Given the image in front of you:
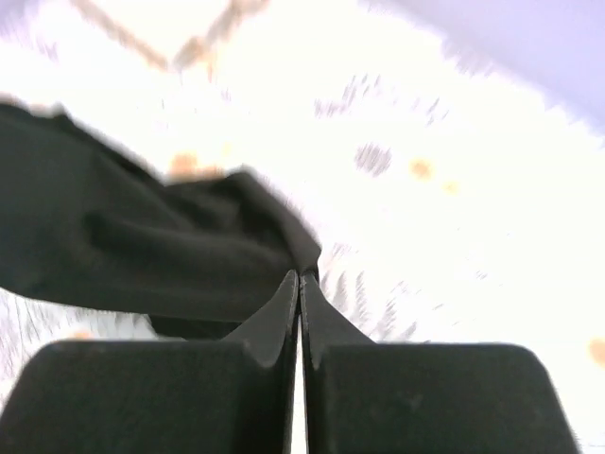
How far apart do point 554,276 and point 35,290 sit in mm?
517

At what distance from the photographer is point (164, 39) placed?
45.9 cm

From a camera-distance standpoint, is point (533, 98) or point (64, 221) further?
point (533, 98)

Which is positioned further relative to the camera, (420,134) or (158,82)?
(158,82)

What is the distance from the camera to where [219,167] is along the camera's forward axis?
1.425ft

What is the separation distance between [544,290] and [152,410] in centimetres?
43.5

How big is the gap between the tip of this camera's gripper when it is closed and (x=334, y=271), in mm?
242

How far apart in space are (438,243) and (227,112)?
0.30 metres

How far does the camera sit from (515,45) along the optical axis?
47.3 centimetres

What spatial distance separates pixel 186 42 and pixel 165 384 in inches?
21.34

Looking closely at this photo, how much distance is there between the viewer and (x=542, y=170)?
0.42m

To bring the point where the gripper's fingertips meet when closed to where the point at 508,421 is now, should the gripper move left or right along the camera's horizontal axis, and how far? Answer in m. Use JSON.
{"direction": "right", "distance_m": 0.018}

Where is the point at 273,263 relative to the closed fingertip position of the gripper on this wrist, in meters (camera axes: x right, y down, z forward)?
(-0.028, 0.013, 0.223)

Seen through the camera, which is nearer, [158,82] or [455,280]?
[455,280]

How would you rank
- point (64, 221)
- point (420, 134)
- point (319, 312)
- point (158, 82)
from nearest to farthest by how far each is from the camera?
1. point (319, 312)
2. point (64, 221)
3. point (420, 134)
4. point (158, 82)

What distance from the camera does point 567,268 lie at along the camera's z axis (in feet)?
1.26

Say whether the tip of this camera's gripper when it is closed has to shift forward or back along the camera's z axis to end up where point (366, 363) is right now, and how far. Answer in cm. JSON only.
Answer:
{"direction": "back", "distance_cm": 11.7}

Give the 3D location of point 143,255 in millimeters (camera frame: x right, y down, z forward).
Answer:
(-155, 24, 358)

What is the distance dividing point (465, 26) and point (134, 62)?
45.0 cm

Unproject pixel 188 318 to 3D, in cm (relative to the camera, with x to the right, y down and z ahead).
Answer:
(-10.8, 8.2, 35.0)

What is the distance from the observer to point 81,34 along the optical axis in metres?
0.52

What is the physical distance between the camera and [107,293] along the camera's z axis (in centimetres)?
35.4

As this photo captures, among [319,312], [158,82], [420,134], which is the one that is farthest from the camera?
[158,82]

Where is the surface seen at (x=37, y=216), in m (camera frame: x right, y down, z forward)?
(-0.249, -0.014, 0.344)

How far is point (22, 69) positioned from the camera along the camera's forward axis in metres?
0.49

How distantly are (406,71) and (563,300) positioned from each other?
32.4 cm

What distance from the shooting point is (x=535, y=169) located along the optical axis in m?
0.42
